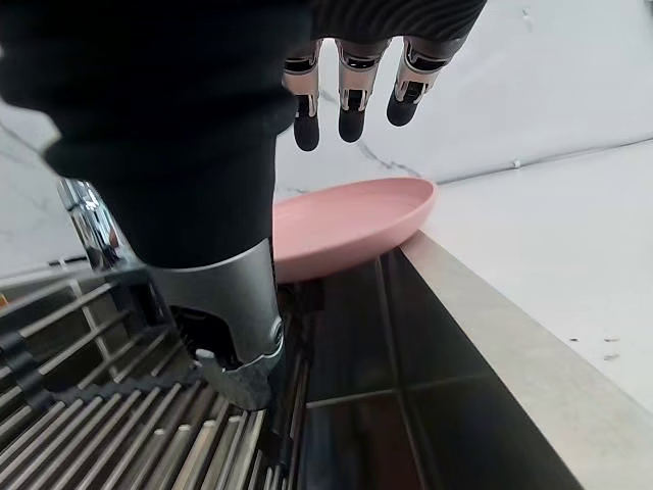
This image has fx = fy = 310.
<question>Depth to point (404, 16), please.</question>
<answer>~63 mm</answer>
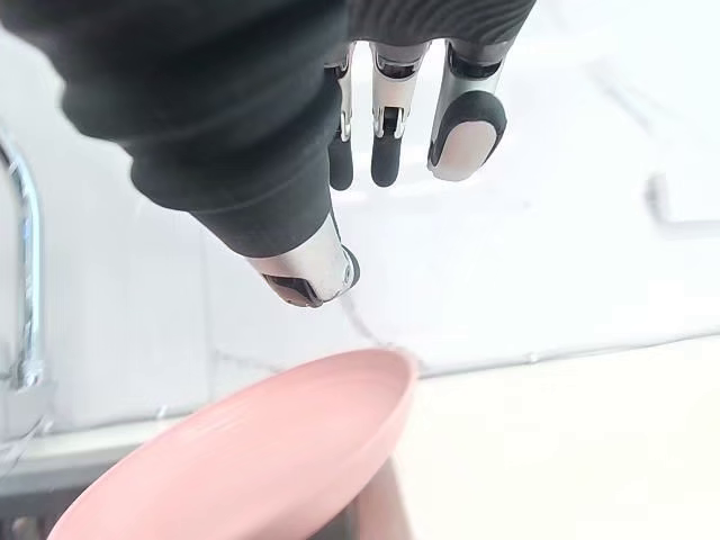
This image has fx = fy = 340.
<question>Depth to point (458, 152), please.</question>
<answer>~115 mm</answer>
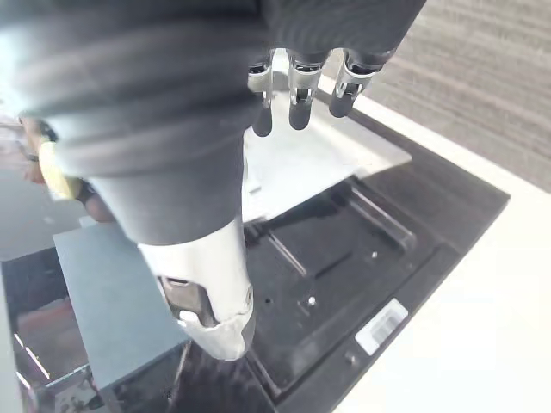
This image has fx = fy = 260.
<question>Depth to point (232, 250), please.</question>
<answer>~69 mm</answer>
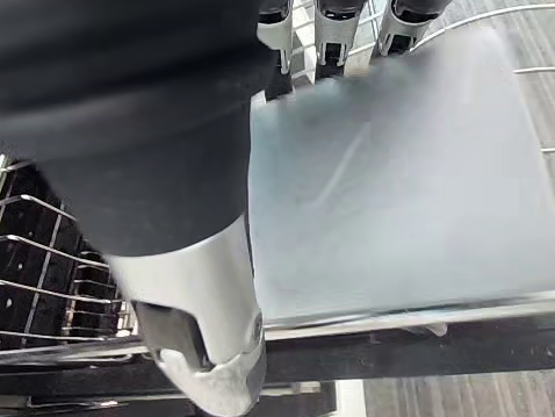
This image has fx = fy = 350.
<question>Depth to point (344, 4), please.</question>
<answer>~105 mm</answer>
